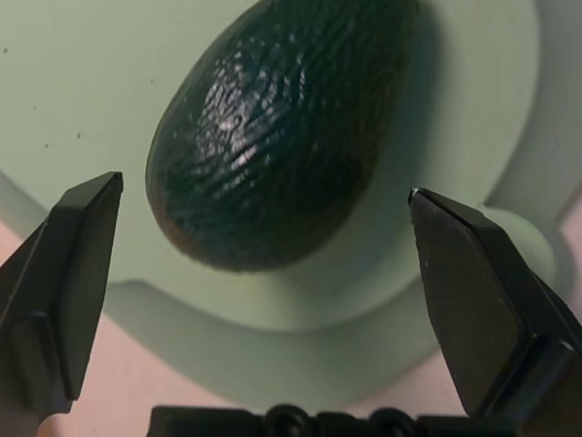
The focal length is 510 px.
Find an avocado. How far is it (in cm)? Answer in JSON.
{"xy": [271, 130], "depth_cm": 11.8}
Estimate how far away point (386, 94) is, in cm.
12.9
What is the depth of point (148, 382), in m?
0.216
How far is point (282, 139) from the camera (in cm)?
11.8
